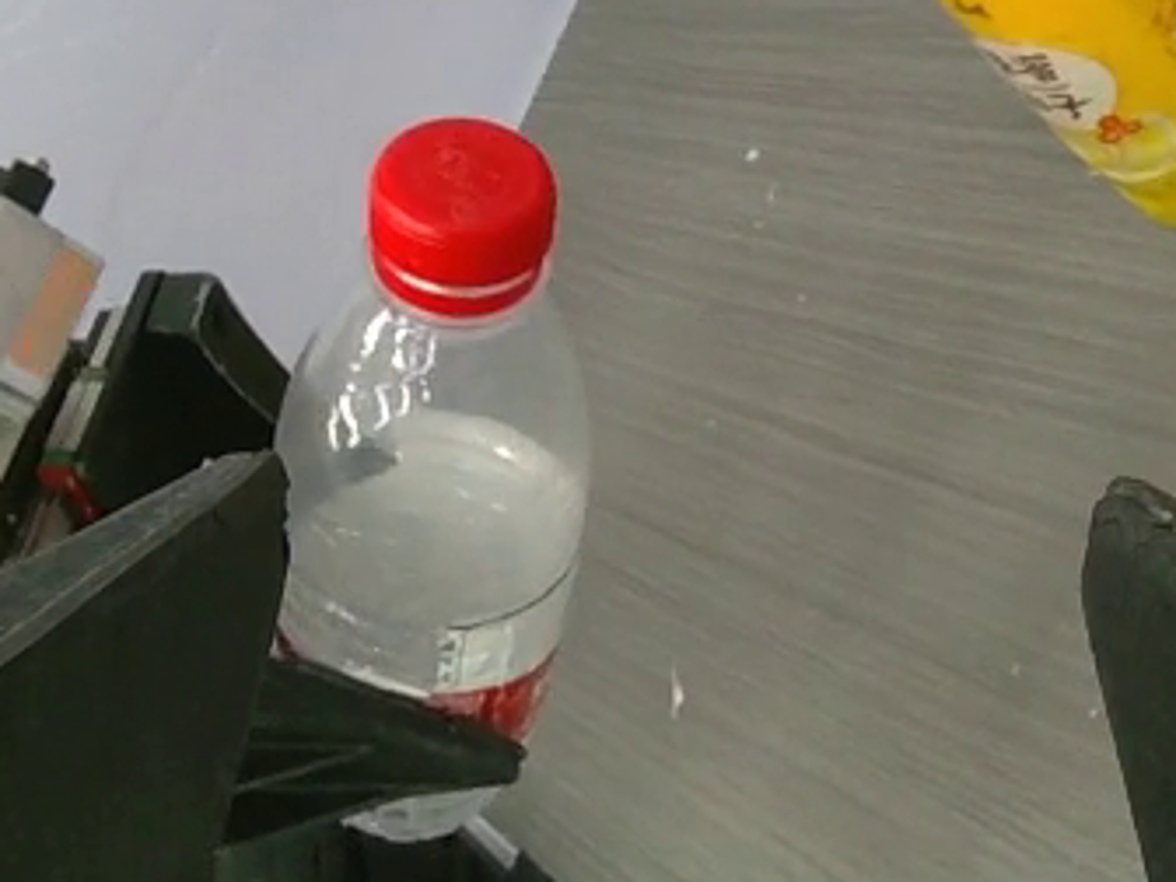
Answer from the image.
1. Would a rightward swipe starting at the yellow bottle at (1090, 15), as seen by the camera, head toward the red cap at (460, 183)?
No
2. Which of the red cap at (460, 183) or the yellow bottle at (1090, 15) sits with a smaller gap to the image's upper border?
The yellow bottle
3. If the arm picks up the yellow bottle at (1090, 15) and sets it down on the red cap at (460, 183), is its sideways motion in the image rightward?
No
